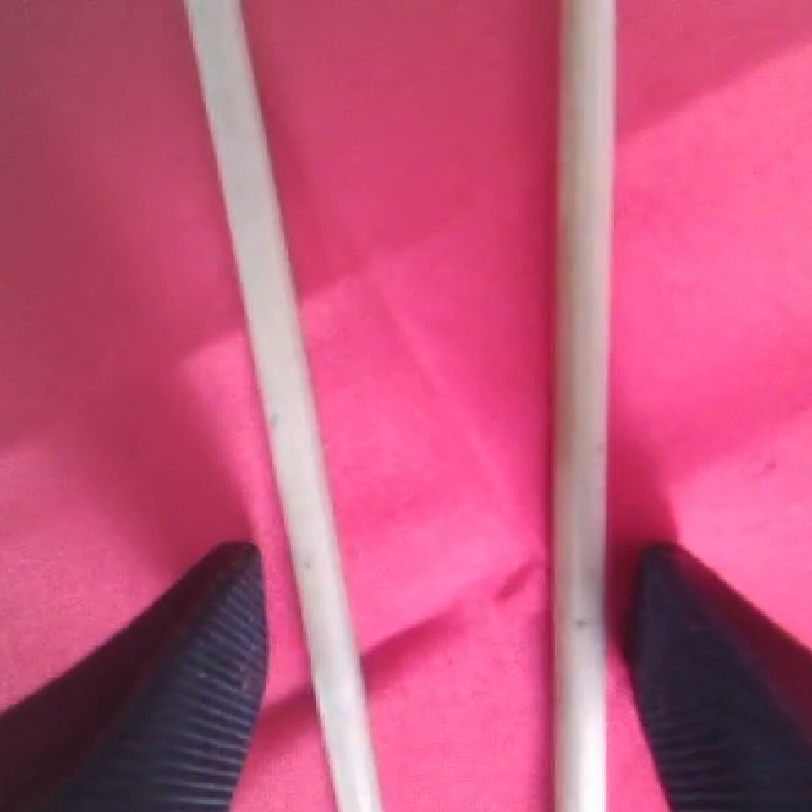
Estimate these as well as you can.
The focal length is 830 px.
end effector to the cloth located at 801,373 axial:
0.6 centimeters
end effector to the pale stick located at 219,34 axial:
1.8 centimeters
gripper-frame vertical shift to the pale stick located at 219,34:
7.7 centimeters up
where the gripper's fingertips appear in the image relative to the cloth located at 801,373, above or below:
Below
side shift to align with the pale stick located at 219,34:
3.1 centimeters left
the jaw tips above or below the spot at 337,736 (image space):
Above
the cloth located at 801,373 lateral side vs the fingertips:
Right
